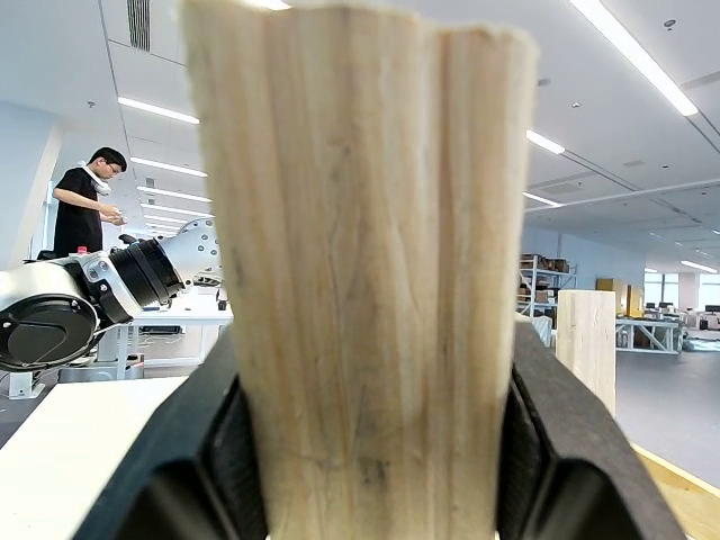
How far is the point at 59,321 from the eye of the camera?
0.265 m

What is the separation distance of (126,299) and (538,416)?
35.4 cm

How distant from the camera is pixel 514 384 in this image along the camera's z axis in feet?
0.192

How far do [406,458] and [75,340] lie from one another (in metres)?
0.330

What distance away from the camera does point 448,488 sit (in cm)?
6.3

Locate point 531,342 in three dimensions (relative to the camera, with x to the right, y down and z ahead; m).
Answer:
(0.031, 0.011, 0.068)

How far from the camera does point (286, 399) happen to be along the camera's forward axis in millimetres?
60

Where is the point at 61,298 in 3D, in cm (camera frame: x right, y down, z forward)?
(-24.3, 1.0, 26.4)

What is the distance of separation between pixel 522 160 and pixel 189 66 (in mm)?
53

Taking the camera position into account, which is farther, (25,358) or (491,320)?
(25,358)

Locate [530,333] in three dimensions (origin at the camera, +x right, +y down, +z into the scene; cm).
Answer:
(3.2, 1.0, 7.2)

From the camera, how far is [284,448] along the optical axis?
6.1cm

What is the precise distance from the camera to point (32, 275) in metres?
0.265

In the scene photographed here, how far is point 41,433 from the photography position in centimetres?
48.8

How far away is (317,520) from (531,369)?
0.049 meters

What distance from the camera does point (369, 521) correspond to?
64mm

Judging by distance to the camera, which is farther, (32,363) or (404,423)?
(32,363)

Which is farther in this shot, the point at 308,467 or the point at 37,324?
the point at 37,324

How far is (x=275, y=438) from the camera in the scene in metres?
0.061

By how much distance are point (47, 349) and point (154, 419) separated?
30.8 centimetres
